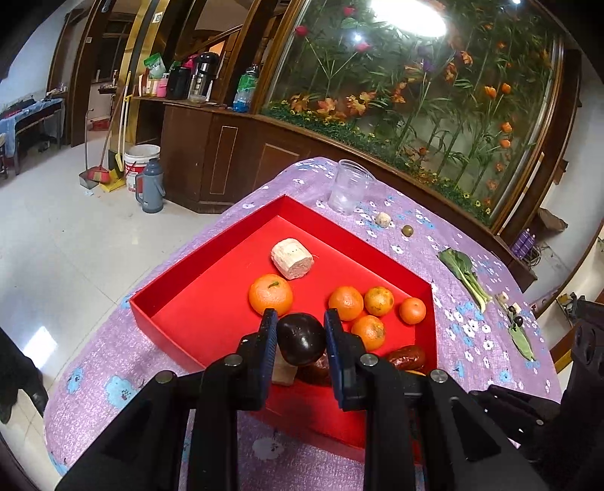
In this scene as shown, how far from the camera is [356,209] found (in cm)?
45.9

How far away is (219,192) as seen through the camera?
4.918ft

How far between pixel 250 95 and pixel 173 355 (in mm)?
1451

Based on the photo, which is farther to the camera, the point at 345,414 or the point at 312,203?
the point at 312,203

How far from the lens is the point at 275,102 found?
121.4 centimetres

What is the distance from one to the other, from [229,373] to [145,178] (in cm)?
156.9

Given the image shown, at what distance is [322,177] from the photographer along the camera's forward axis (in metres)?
0.523

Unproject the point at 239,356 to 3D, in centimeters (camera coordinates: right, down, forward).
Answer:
(-2.4, 3.9, 8.0)

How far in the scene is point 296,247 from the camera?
223 mm

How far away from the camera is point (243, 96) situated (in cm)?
112.3

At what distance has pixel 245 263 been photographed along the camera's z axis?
0.739ft

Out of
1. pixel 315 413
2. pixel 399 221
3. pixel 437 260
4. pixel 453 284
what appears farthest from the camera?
pixel 399 221

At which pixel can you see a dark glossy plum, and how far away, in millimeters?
(301, 337), 108 millimeters

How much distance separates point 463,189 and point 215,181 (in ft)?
5.467

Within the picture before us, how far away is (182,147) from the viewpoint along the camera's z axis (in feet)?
4.073

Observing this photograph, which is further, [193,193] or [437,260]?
[193,193]

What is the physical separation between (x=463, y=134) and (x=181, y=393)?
165.1cm

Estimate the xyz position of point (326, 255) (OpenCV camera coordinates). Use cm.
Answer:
(3.1, 0.1, 28.9)
